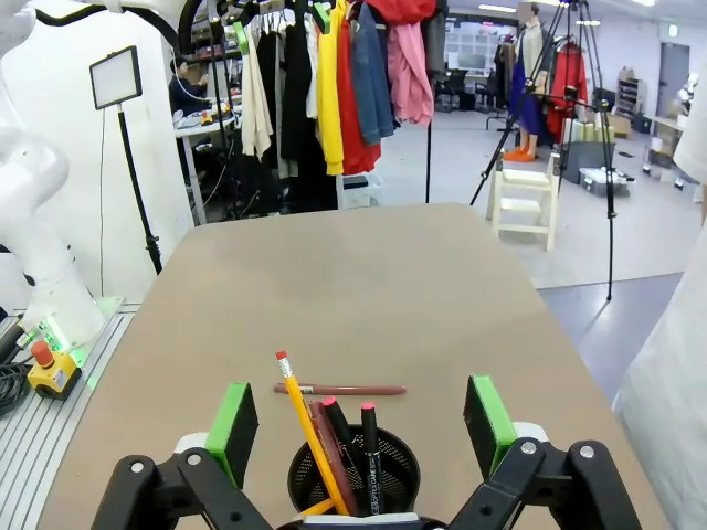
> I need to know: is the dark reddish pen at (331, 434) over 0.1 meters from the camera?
yep
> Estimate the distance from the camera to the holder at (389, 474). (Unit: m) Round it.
0.28
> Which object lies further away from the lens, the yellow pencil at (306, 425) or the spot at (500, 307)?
spot at (500, 307)
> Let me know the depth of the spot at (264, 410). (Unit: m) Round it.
0.40
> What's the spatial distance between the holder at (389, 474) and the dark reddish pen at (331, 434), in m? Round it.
0.06
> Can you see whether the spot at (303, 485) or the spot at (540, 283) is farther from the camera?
spot at (540, 283)
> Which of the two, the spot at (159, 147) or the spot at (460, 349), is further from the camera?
spot at (159, 147)
